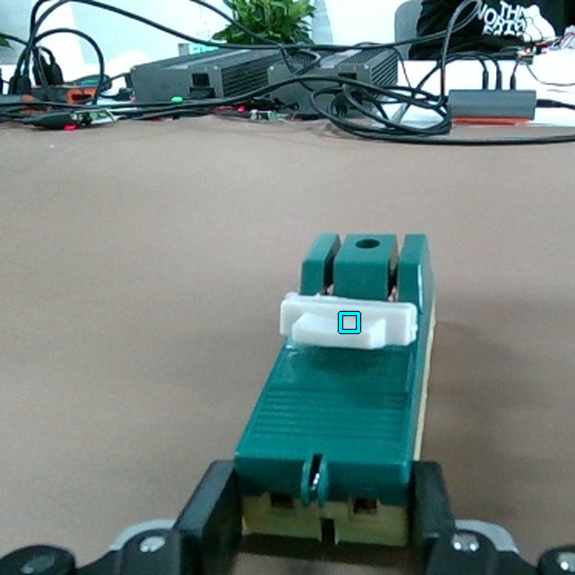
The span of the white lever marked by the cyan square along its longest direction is four centimetres.
